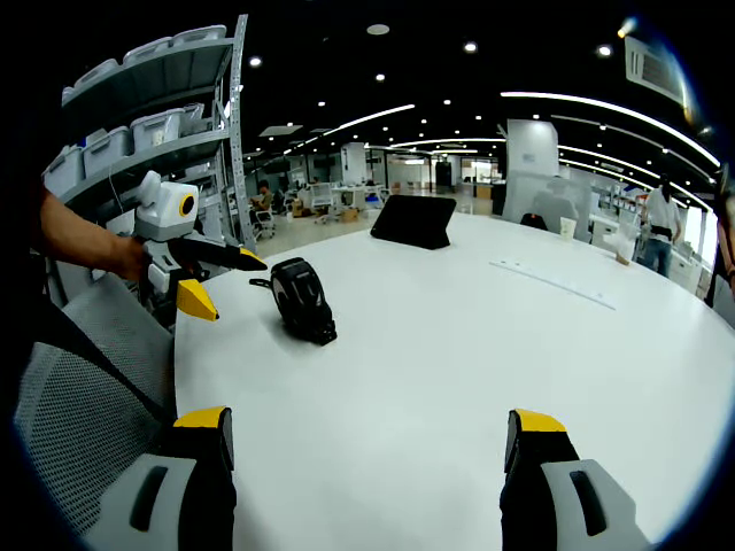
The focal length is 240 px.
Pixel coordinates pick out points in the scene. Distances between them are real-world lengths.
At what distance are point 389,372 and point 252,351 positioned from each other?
0.543 feet

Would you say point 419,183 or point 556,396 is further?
point 419,183

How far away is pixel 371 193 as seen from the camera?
4582 mm

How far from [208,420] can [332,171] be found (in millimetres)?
5823

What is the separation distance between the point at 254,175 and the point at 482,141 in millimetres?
5228

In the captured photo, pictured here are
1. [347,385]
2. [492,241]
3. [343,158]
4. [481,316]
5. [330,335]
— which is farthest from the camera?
[343,158]

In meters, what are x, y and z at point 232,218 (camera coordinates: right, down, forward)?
(-0.854, -0.453, 1.280)

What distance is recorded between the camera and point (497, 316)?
0.979ft

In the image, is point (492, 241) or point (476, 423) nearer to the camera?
point (476, 423)

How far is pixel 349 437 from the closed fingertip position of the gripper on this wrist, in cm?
6.7

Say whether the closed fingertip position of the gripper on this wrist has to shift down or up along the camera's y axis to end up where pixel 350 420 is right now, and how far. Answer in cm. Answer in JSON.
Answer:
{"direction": "down", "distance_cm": 4.4}

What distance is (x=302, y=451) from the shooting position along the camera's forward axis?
151 mm

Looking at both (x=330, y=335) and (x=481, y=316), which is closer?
(x=330, y=335)

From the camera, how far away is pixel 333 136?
469.2 centimetres

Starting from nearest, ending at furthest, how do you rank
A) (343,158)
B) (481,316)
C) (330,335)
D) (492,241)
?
(330,335), (481,316), (492,241), (343,158)

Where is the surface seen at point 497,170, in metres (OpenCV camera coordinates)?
(2.861, -2.743, 4.448)

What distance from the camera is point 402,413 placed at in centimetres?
18.3

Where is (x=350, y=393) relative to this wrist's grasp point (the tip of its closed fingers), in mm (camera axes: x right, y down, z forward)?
(-22, 30, 81)

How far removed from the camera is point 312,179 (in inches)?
195.77

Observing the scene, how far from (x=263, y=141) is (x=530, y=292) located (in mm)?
5628

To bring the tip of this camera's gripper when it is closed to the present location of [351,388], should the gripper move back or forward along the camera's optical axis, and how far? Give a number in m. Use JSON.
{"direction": "forward", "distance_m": 0.086}

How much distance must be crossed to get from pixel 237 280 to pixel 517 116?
5670 mm

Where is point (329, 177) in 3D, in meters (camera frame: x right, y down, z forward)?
(-0.961, -2.635, 5.093)

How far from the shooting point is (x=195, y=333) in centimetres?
29.9

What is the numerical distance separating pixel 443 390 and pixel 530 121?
575.2 cm

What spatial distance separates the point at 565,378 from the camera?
183mm

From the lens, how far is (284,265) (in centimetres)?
27.6
